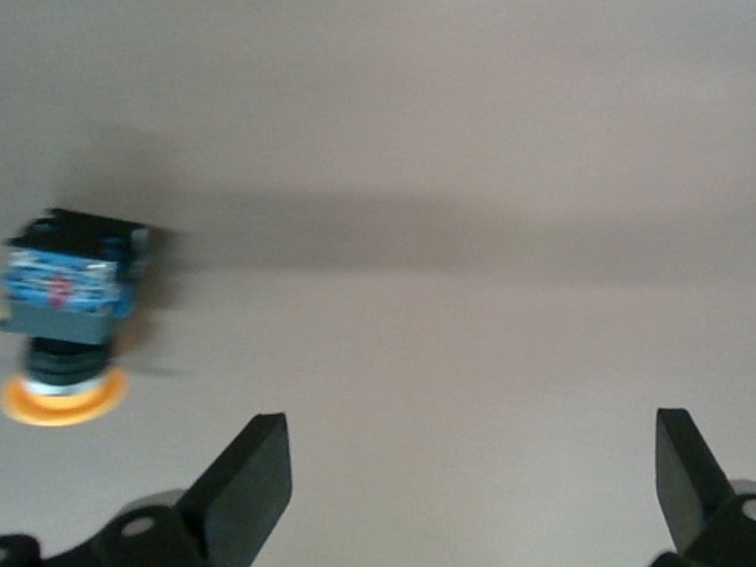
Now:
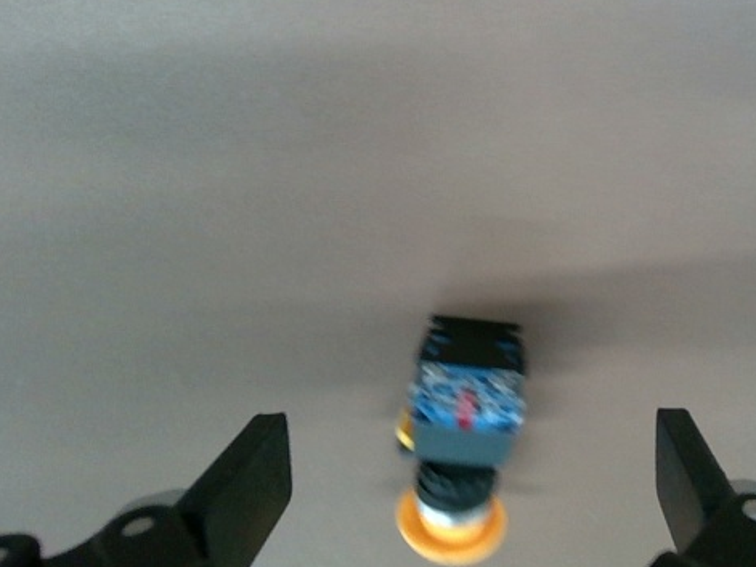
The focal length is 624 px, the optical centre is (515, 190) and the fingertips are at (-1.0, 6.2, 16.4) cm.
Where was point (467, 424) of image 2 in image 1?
[56, 304]
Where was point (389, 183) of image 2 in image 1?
out of view
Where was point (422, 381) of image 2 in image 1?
[12, 263]
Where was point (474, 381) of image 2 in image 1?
[66, 267]
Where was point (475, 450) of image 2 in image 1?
[67, 328]
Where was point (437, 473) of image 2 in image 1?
[44, 349]
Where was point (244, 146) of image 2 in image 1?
out of view
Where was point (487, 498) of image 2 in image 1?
[99, 375]
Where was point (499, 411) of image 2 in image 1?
[88, 295]
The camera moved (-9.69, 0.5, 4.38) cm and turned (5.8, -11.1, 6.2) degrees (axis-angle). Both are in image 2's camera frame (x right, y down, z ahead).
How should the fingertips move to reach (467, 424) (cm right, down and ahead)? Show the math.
In image 1: (56, 304)
Lens distortion: small
Corrected for the turn = (56, 304) rotated by (-5.8, 11.1, -6.2) degrees = (228, 393)
Shift in x = 228 - 467 = -239 px
Pixels from centre = 228 - 515 = -287 px
Depth = (focal length * move right - pixels from centre * move ahead) / shift = (624 * (-9.69) - (-287) * 4.38) / (-239) = (-6046.56 - (-1257.06)) / (-239) = -4789.5 / (-239) = 20.0 cm
Right of the camera = (x - centre x) * depth / focal length = (467 - 515) * 20.0 / 624 = -1.5 cm
Down from the camera = (y - centre y) * depth / focal length = (424 - 190) * 20.0 / 624 = 7.5 cm
From the fingertips = (right, down, depth) - fingertips = (-1.5, 7.5, 20.0) - (-1.0, 6.2, 16.4) = (-0.5, 1.3, 3.6) cm
Is that point where the fingertips would close? no
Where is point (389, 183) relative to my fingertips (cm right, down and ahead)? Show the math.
In image 1: out of view, so can't triangulate
Estimated depth ≈ 20.2 cm
Right of the camera = (x - centre x) * depth / focal length = (389 - 515) * 20.2 / 624 = -4.1 cm
Down from the camera = (y - centre y) * depth / focal length = (183 - 190) * 20.2 / 624 = -0.2 cm
From the fingertips = (right, down, depth) - fingertips = (-4.1, -0.2, 20.2) - (-1.0, 6.2, 16.4) = (-3.1, -6.4, 3.8) cm
Is that point where the fingertips would close? no
